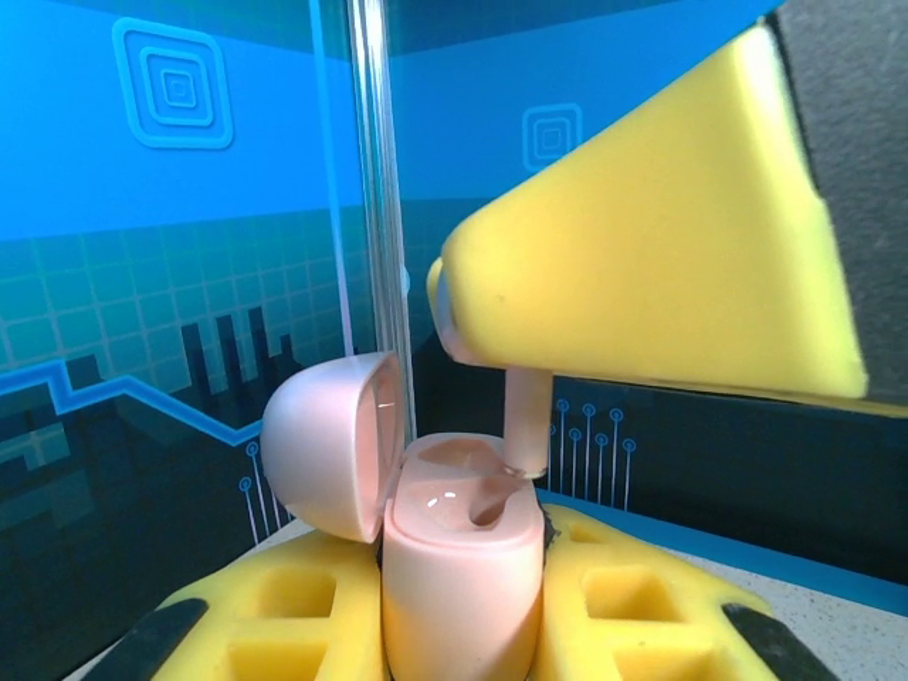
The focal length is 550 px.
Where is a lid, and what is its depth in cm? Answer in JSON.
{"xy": [332, 424], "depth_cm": 6.8}
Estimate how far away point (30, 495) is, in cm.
48.1
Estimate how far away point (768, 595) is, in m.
0.565
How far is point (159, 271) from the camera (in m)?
0.561
